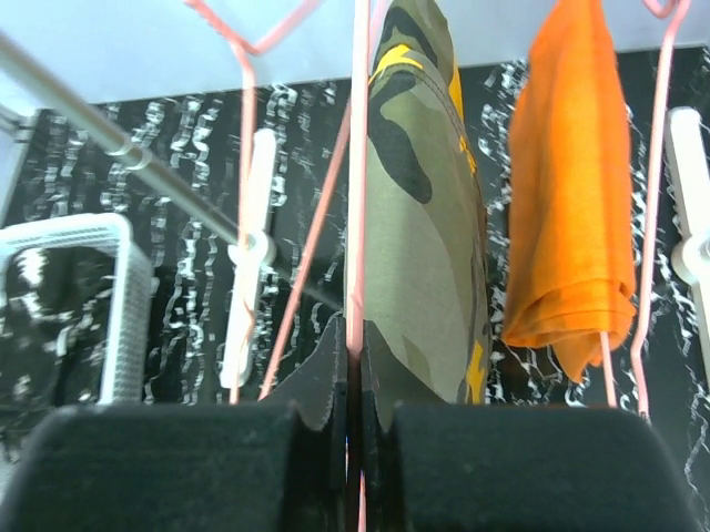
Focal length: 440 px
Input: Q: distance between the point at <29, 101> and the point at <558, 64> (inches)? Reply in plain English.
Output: The 3D distance between the point at <29, 101> and the point at <558, 64> comes to 35.9 in.
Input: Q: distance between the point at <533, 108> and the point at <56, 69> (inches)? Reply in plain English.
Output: The 3D distance between the point at <533, 108> and the point at <56, 69> comes to 29.4 in.
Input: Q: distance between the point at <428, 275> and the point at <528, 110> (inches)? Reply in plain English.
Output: The 3D distance between the point at <428, 275> and the point at <528, 110> comes to 11.9 in.
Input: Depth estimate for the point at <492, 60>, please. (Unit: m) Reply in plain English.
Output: Measured from the camera, the point at <492, 60> is 0.618 m away.
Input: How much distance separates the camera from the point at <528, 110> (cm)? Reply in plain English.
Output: Along the camera's viewing axis, the point at <528, 110> is 43.7 cm out.
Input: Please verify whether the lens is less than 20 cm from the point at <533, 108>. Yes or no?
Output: No.
